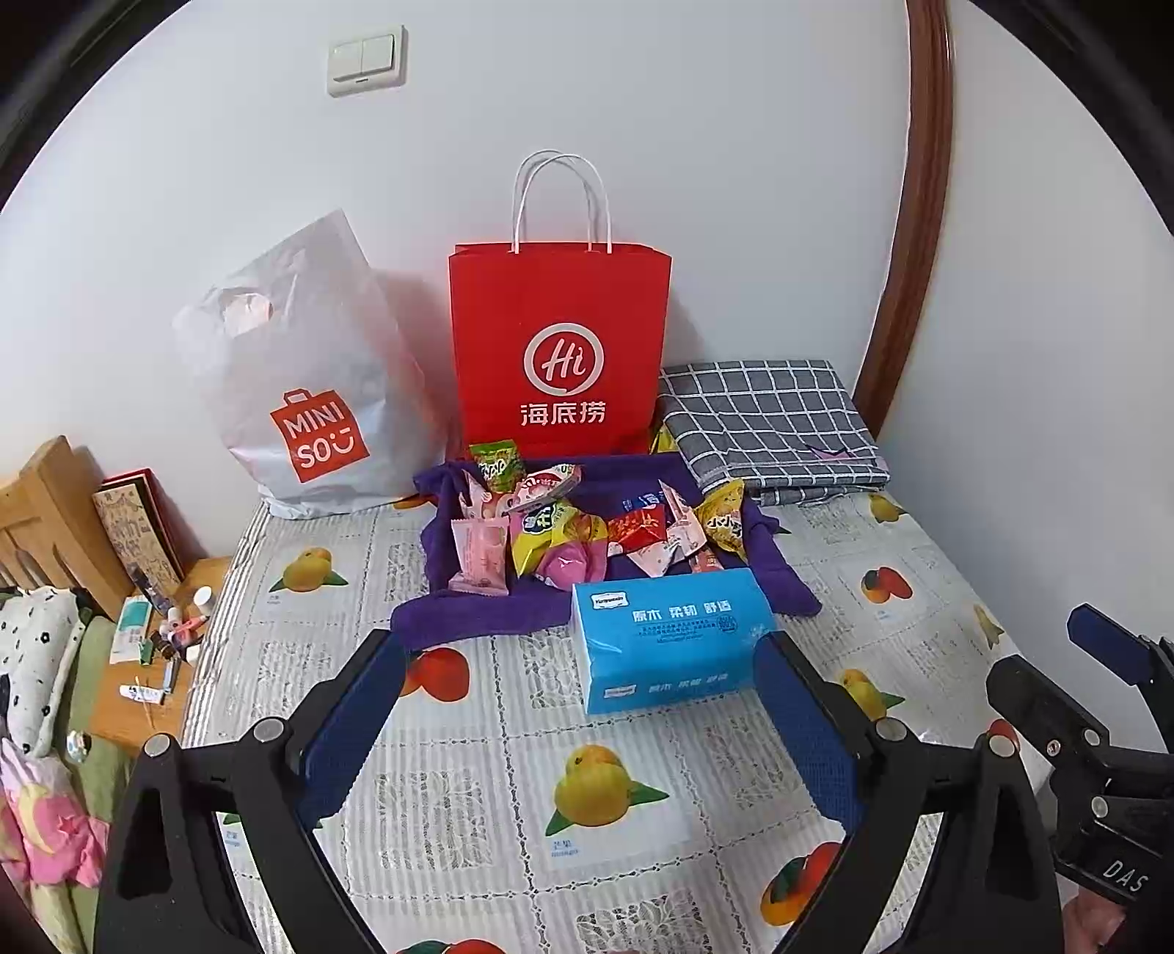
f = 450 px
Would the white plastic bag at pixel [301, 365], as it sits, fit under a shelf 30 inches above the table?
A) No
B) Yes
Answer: B)
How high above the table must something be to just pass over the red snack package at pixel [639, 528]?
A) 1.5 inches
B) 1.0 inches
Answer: A)
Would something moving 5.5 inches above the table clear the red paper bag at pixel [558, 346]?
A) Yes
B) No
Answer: B)
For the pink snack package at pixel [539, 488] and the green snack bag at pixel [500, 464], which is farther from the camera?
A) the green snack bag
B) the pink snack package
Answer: A)
